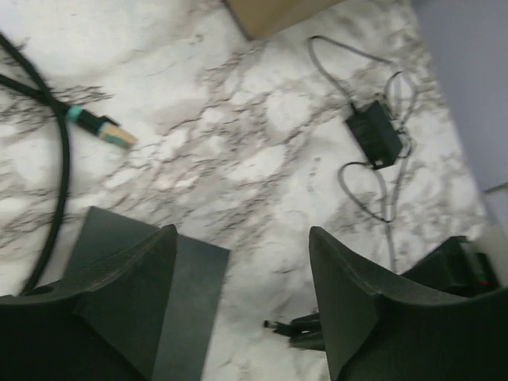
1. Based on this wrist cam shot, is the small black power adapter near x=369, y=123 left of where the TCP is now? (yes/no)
no
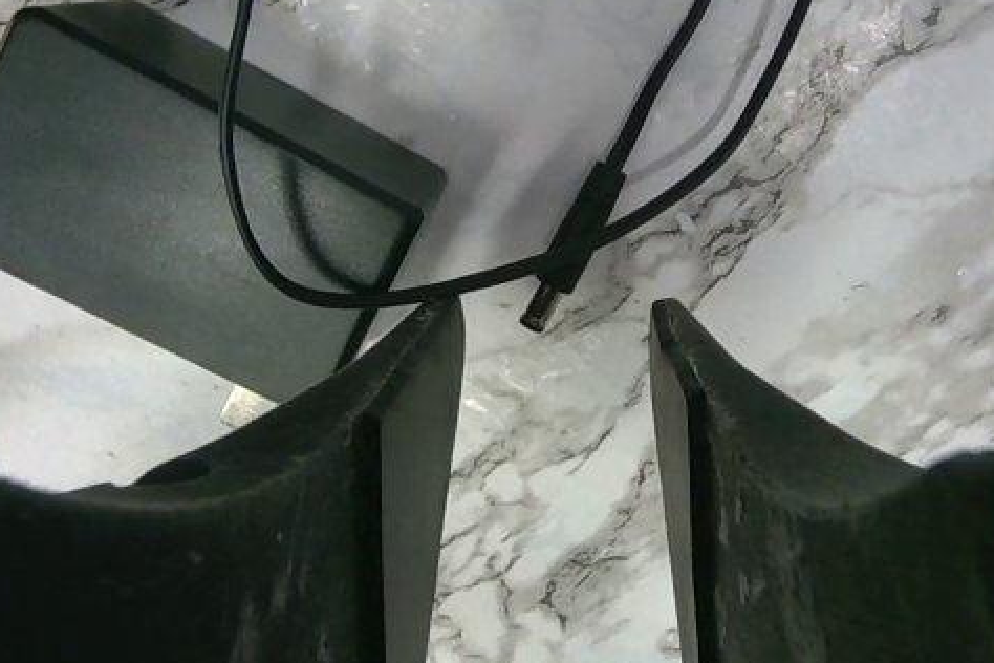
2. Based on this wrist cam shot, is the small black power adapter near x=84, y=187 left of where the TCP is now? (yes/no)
yes
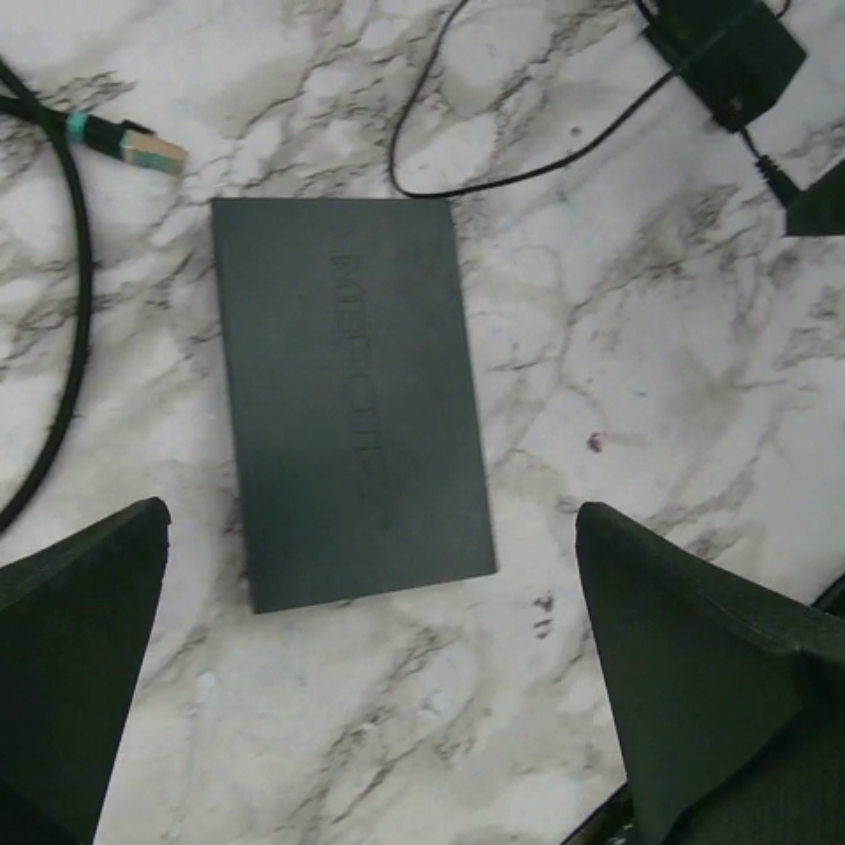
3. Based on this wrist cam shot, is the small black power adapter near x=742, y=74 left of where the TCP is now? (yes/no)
no
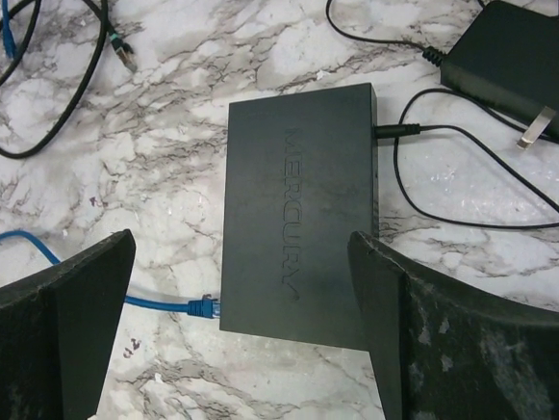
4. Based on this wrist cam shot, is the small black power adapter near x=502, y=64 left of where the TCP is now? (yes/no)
no
